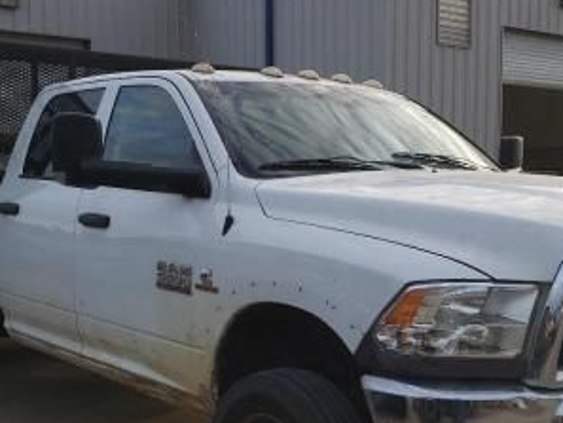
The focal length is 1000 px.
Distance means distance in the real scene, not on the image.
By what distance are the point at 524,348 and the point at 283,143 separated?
5.42 feet

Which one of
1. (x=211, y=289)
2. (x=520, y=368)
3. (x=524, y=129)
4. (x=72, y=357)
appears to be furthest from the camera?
(x=524, y=129)

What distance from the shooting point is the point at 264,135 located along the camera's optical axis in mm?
4361

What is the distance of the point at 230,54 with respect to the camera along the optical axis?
1732 centimetres

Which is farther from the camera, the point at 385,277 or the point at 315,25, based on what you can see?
the point at 315,25

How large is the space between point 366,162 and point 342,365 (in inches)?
43.0

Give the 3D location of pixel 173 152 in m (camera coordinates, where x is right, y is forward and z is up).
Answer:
(-0.48, 4.52, 0.26)

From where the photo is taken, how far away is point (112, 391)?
269 inches

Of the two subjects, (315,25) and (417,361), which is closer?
(417,361)

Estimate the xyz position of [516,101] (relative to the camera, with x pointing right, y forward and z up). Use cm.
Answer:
(512, 2213, 238)

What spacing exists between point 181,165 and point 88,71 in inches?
105

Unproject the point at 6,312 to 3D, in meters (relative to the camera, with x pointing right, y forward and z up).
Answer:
(-1.59, 5.74, -0.58)

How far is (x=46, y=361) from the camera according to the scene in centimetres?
789

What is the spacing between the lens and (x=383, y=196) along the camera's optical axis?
3.60 meters

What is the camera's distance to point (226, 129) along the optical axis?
14.2ft

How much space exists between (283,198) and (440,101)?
1165cm

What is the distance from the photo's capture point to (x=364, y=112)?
4.95 m

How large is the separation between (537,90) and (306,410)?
54.8 ft

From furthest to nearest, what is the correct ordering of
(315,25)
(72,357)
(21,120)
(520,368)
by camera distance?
(315,25), (21,120), (72,357), (520,368)

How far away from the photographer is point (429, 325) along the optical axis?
313 cm

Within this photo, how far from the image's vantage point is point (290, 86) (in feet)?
16.0

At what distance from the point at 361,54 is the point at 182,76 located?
10.2 m
